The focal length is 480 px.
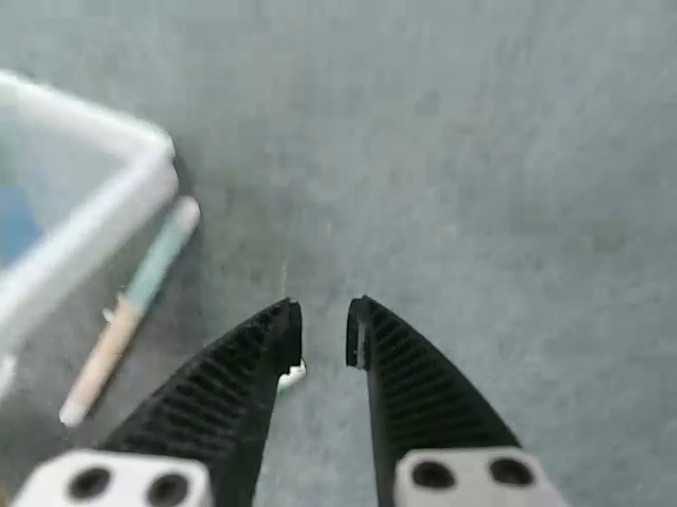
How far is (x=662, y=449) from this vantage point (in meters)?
0.28

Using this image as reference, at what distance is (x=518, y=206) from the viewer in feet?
0.86

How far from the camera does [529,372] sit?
27.1cm

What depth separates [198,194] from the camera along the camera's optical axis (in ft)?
0.86

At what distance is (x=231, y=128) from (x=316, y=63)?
5.8 centimetres

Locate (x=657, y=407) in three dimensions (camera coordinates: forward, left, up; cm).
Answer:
(27.3, -18.5, -9.1)

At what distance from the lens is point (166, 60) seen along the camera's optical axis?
258 millimetres

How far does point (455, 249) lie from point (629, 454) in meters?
0.16

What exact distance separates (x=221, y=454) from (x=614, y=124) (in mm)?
270

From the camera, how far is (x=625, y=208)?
26.5cm

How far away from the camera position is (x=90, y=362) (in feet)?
0.88

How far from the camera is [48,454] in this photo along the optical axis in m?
0.27

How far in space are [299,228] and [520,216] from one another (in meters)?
0.12

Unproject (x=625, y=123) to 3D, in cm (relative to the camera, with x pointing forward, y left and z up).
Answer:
(26.2, -15.9, 6.8)

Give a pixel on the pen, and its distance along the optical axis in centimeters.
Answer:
(132, 306), 25.9 centimeters
